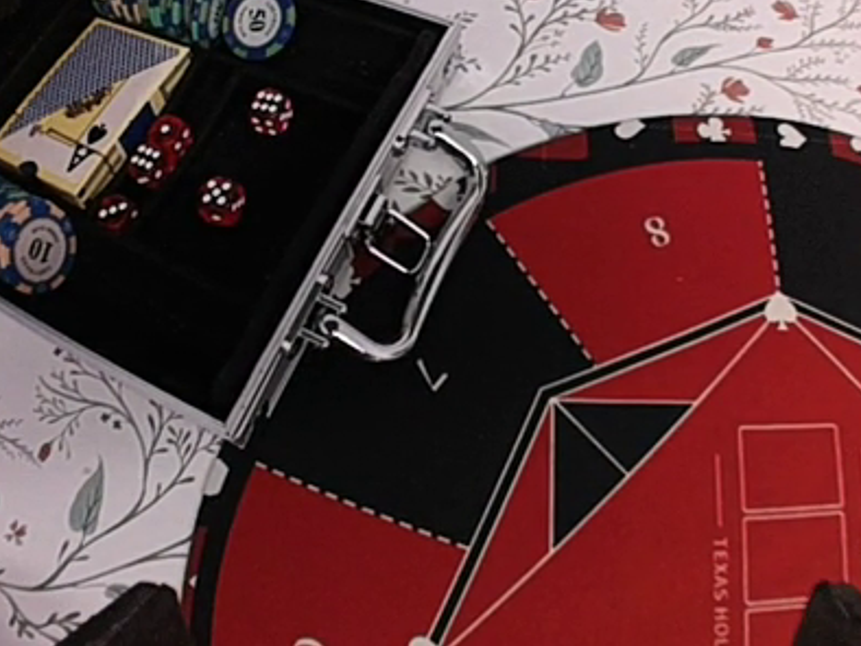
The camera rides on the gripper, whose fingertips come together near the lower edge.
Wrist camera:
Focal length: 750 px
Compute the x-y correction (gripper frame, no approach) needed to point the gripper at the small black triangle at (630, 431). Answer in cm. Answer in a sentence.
It's 5.4 centimetres to the right and 9.6 centimetres down in the gripper's frame.
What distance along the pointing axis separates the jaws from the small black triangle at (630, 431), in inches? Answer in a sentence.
The axial distance from the jaws to the small black triangle at (630, 431) is 6.5 inches.
